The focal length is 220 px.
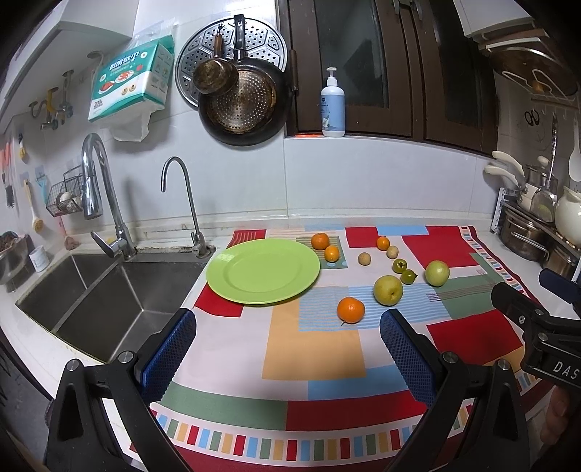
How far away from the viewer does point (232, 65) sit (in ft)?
1.18

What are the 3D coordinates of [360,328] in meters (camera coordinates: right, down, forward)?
(0.106, 0.118, 0.298)

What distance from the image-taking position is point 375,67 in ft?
1.45

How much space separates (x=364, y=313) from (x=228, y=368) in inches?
8.00

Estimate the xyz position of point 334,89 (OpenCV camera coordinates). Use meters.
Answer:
(0.113, -0.380, 0.432)

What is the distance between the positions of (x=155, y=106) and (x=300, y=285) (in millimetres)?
533

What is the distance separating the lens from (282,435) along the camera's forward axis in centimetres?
16.9

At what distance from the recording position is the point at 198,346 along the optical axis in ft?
0.91

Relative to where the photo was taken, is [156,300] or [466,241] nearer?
[466,241]

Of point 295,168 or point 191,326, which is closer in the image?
point 191,326

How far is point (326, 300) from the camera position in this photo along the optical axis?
35.9cm

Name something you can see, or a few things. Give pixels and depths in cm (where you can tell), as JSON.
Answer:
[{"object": "steel sink", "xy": [91, 287]}, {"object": "pale green apple", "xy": [437, 273], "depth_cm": 34.1}, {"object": "yellow-green apple", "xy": [387, 289], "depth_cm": 31.5}, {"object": "empty green plate", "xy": [263, 271], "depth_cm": 43.8}]

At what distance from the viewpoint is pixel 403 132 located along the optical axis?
519 millimetres

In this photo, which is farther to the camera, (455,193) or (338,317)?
(455,193)

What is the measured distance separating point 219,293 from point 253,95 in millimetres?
417

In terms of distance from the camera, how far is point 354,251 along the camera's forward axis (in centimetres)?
49.5

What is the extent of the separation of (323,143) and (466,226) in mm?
500

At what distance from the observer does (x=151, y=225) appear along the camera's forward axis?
61.9cm
